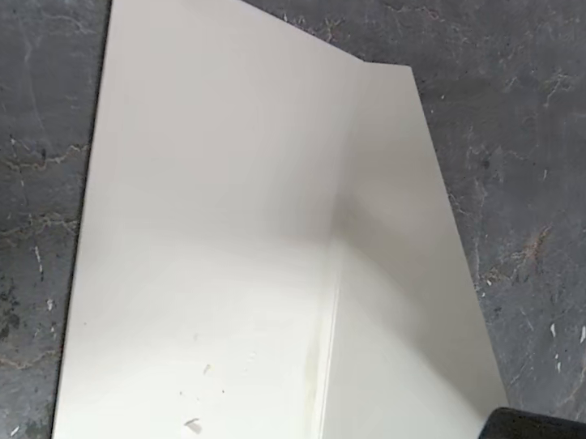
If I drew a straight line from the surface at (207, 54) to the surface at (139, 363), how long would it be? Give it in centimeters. 8.7 centimeters
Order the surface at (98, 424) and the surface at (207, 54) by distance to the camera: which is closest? The surface at (98, 424)
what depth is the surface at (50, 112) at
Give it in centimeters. 12.5 centimeters
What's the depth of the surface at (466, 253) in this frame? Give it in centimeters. 28.6 centimeters
